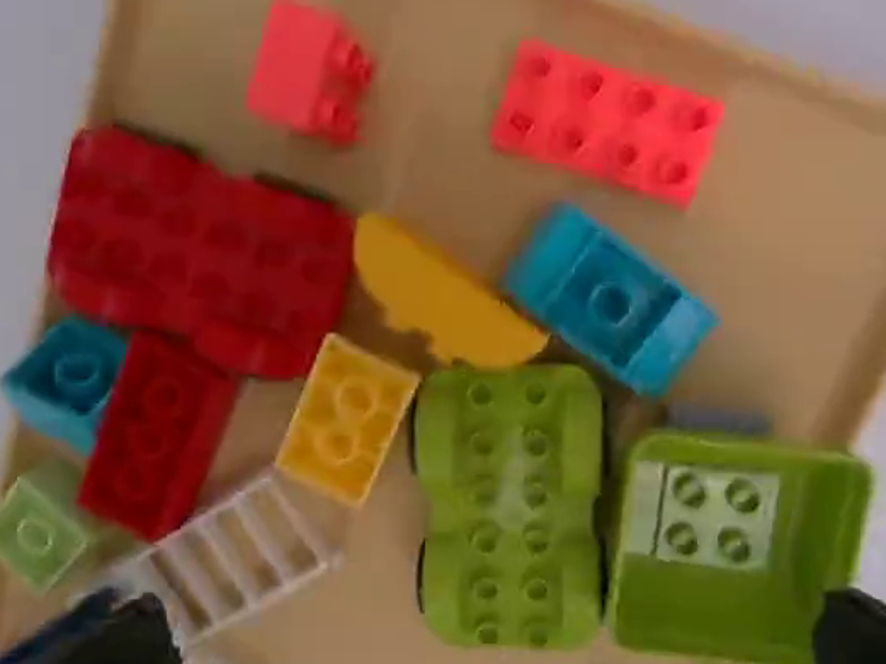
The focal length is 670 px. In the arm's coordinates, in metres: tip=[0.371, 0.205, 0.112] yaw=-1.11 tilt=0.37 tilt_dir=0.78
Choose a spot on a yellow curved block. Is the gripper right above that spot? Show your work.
Yellow curved block: pixel (424, 295)
Spot straight below the gripper: (539, 461)
Error right in the picture ≈ -0.033 m
Error up in the picture ≈ 0.050 m
Picture right, in the arm's axes = (cos(yaw), sin(yaw)) = (cos(-1.11), sin(-1.11)) = (0.445, -0.896)
Picture up, in the arm's axes = (-sin(yaw), cos(yaw)) = (0.896, 0.445)
Move = error right * picture right + error up * picture up = -0.033 * (0.445, -0.896) + 0.050 * (0.896, 0.445) = (0.030, 0.052) m
Target = tip + move = (0.371, 0.205) + (0.030, 0.052) = (0.401, 0.257) m
Length of the move = sqrt(0.030^2 + 0.052^2) = 0.060 m
Lined up (within 0.02 m)? 0.060 >= 0.02, so no
